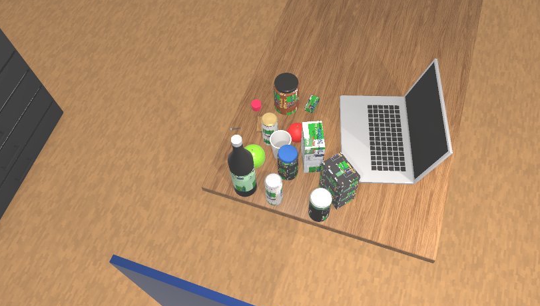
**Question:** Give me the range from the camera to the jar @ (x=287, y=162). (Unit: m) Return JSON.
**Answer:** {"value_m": 1.41}

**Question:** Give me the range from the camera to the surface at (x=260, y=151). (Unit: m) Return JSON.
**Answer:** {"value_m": 1.50}

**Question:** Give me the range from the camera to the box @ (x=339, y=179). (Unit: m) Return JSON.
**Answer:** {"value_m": 1.33}

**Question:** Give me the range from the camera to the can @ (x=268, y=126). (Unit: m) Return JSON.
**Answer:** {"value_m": 1.47}

